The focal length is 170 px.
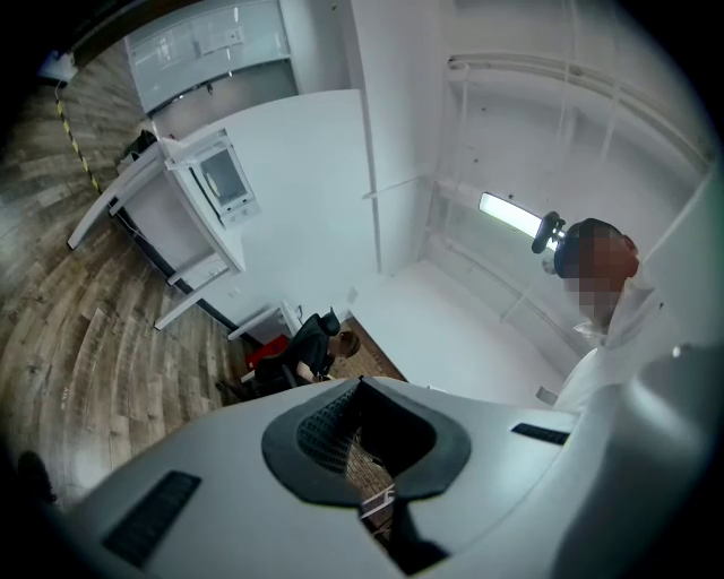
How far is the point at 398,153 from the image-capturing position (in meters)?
1.586

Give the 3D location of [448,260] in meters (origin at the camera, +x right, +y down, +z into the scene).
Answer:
(1.490, -0.545, 2.762)

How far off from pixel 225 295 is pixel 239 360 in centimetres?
74.1

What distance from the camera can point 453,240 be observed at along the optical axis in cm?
254.2

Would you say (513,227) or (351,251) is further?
(351,251)

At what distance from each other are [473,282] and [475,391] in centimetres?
165.3

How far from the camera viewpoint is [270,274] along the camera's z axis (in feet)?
5.597

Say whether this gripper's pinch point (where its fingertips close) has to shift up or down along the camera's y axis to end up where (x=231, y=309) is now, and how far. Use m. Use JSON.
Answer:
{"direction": "down", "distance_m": 0.139}

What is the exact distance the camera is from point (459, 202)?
2071 mm

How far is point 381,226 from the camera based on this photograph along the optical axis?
7.076 ft

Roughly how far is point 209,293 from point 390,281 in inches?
100.35

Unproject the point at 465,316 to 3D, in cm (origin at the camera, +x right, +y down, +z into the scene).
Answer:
(157.6, 36.7, 238.4)

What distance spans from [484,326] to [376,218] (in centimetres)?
221.2

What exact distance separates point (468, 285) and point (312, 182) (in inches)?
106.68

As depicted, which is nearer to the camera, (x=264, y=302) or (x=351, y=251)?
(x=264, y=302)

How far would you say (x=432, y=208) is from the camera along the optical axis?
2447mm

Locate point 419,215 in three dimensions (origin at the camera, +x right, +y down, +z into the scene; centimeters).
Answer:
(86.8, -117.6, 242.8)

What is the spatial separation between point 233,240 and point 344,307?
190.0 centimetres

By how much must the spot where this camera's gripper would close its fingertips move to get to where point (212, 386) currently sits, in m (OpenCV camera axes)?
(-1.203, 0.698, 0.894)

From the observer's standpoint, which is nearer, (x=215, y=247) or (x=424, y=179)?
(x=215, y=247)

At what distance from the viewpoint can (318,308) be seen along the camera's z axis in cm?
248.6

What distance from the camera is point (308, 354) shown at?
4.233ft

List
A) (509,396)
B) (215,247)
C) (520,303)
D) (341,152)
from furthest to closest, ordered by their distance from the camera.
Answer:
1. (520,303)
2. (509,396)
3. (341,152)
4. (215,247)

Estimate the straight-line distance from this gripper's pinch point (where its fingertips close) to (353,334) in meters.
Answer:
1.445

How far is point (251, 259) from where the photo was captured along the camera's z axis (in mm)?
1482

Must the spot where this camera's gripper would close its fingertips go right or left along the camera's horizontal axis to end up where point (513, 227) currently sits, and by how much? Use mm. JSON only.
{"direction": "right", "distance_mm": 1558}

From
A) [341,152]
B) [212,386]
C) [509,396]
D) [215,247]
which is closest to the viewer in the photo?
[215,247]
